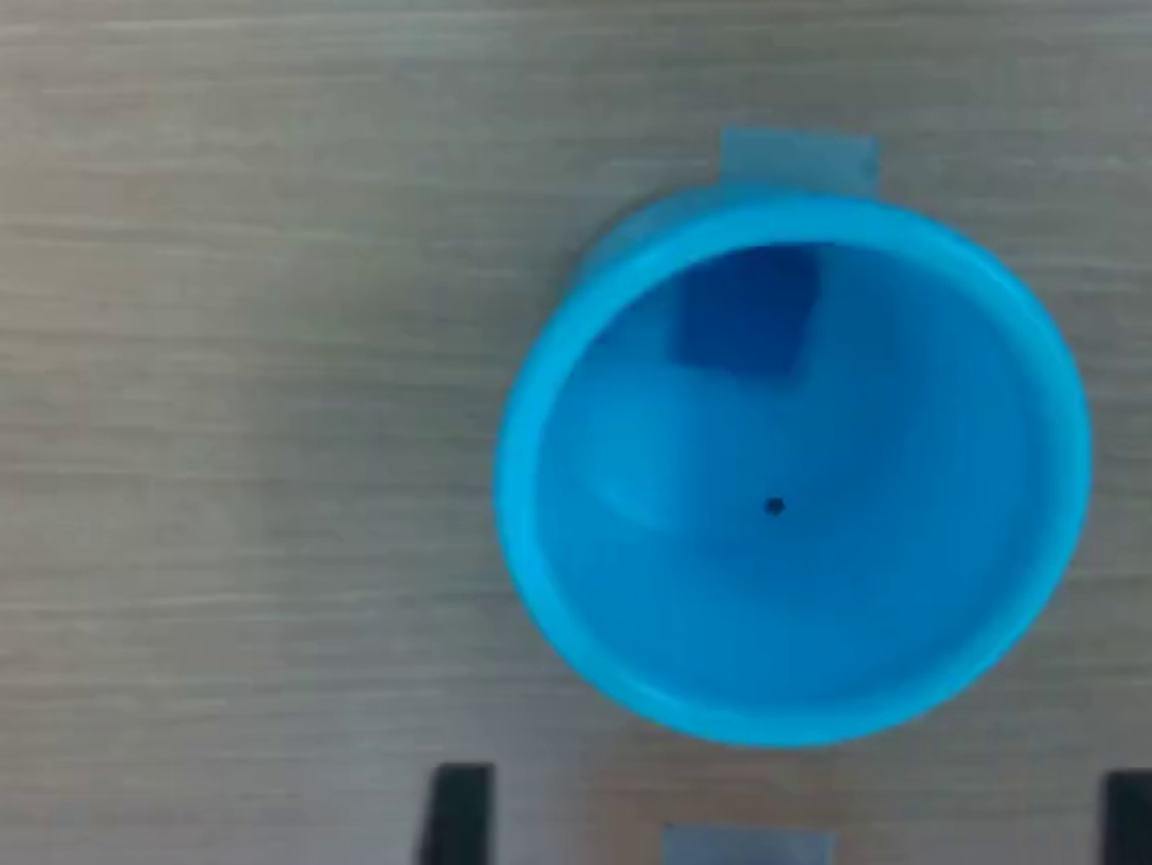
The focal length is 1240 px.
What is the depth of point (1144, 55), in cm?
25.9
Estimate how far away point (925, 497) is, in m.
0.259
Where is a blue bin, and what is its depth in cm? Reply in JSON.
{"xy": [796, 491], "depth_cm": 28.6}
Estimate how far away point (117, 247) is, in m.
0.273
